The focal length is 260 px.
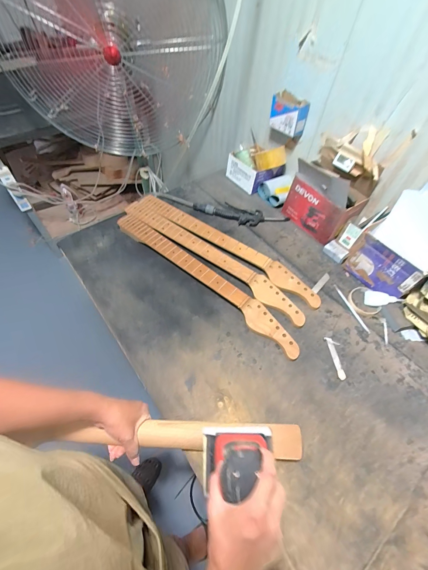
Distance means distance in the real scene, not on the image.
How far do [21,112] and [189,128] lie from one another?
0.74 metres

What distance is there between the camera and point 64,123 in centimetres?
104.9

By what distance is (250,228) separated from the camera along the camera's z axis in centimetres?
86.8

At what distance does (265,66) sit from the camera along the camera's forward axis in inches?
35.52

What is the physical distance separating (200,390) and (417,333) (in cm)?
56.4

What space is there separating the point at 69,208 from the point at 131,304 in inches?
52.99

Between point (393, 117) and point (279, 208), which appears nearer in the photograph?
point (393, 117)

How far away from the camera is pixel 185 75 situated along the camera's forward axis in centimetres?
99.2

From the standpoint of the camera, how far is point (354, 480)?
50.1cm

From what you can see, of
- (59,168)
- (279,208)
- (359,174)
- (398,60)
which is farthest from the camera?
(59,168)

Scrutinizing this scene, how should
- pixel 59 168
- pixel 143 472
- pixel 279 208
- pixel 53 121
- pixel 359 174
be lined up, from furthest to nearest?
1. pixel 59 168
2. pixel 143 472
3. pixel 53 121
4. pixel 279 208
5. pixel 359 174

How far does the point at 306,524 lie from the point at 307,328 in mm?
385

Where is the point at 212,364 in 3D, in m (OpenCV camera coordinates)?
(-0.003, 0.186, 0.615)

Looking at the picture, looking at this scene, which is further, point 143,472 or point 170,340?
point 143,472

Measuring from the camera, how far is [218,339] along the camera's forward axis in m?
0.65

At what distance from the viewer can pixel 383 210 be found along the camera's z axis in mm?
749

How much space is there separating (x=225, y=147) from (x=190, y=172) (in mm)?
266

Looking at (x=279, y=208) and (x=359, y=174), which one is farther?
(x=279, y=208)

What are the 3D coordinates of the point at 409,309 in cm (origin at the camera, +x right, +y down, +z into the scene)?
(50.0, 6.4, 67.3)

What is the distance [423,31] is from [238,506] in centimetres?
92.7

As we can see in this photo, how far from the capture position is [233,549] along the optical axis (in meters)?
0.32

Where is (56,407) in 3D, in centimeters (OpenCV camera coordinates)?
(-24.9, 19.3, 41.6)

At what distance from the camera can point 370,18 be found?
0.61 metres
